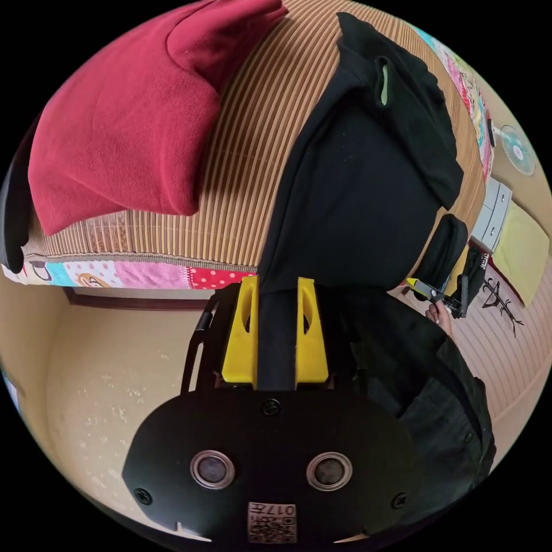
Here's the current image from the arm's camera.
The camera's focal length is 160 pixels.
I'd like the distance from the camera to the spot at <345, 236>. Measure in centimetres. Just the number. 21.8
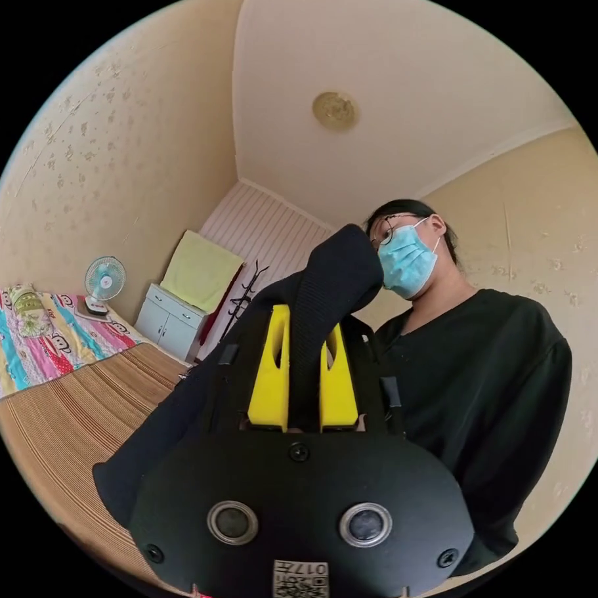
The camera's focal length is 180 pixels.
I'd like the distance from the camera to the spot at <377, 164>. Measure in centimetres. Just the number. 144.4
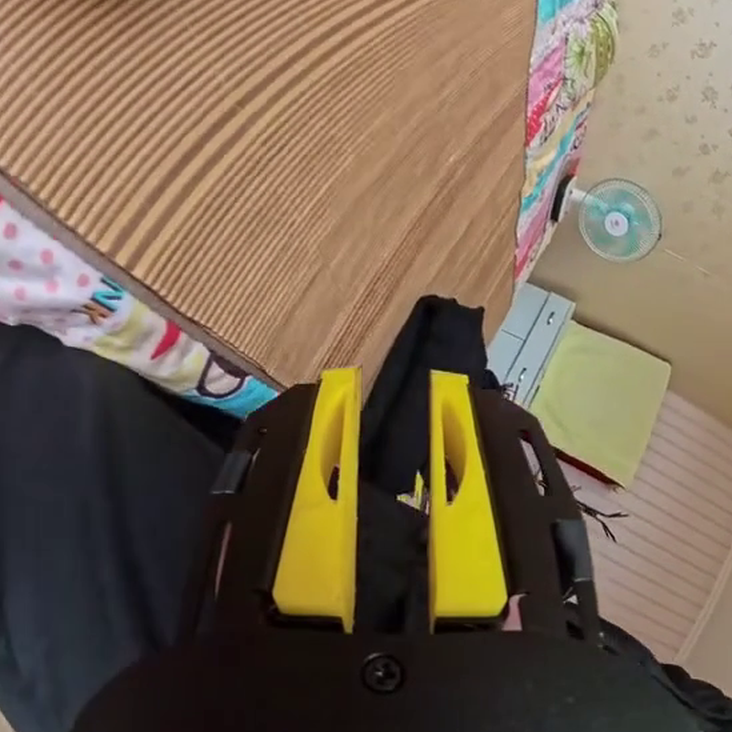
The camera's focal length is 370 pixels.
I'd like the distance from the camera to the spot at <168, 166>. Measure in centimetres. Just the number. 19.1
